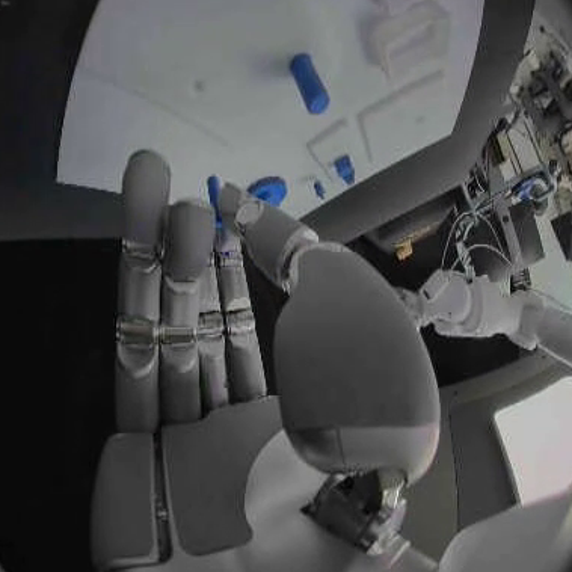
[request] closer one? the spot at pixel 246,172 / the spot at pixel 110,154
[A] the spot at pixel 110,154
[B] the spot at pixel 246,172
[reply] [A] the spot at pixel 110,154
[request] closer one? the spot at pixel 201,138 / the spot at pixel 184,112
[A] the spot at pixel 184,112
[B] the spot at pixel 201,138
[reply] [A] the spot at pixel 184,112
[request] closer one? the spot at pixel 417,112 / the spot at pixel 118,181
[A] the spot at pixel 118,181
[B] the spot at pixel 417,112
[reply] [A] the spot at pixel 118,181
[request] depth from camera for the spot at pixel 275,89
[A] 5.4 inches
[B] 1.8 inches
[C] 3.1 inches
[D] 9.5 inches
[reply] [A] 5.4 inches
[request] Can you estimate how far the spot at pixel 110,154 is from the spot at pixel 275,89?
[A] 10.0 inches
[B] 17.0 inches
[C] 3.4 inches
[D] 5.9 inches
[reply] [D] 5.9 inches
[request] Judging from the image, how far is the spot at pixel 184,112 from the spot at pixel 118,181?
[A] 16.3 inches
[B] 1.8 inches
[C] 3.7 inches
[D] 7.8 inches
[reply] [C] 3.7 inches
